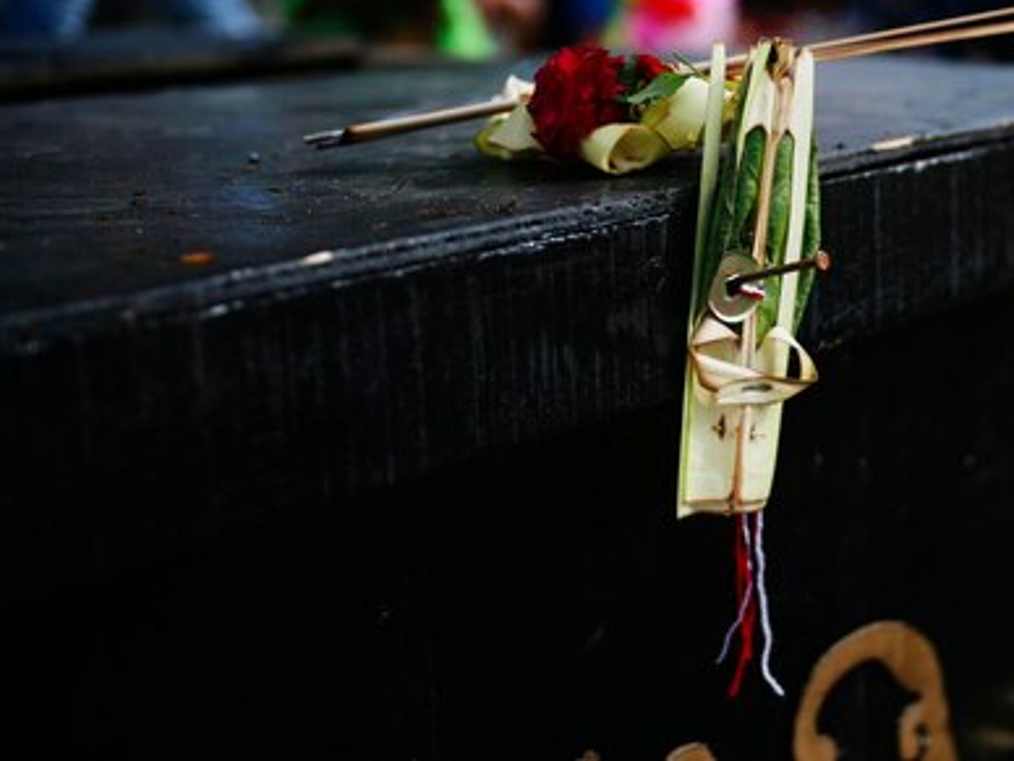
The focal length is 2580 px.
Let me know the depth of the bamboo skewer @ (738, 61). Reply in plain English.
It's roughly 35.2 inches from the lens.

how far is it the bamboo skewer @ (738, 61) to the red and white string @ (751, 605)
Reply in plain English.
8.0 inches

